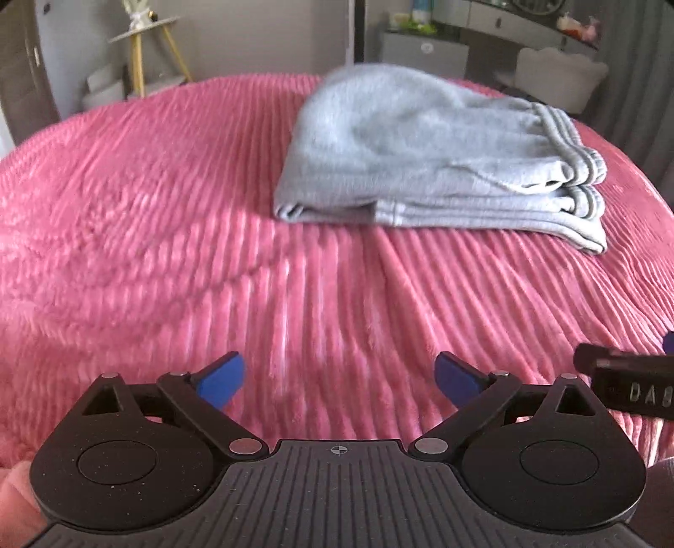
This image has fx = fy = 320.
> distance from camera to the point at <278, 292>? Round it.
Estimated at 0.21 m.
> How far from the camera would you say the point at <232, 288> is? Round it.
I'd estimate 0.21 m.
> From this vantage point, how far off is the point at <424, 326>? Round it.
Looks like 0.19 m.
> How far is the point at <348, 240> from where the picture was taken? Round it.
It's 0.25 m away.
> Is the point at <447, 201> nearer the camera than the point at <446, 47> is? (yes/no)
Yes.
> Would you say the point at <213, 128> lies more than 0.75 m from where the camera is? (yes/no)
No.
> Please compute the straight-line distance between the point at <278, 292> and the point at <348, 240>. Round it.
I'd say 0.08 m.
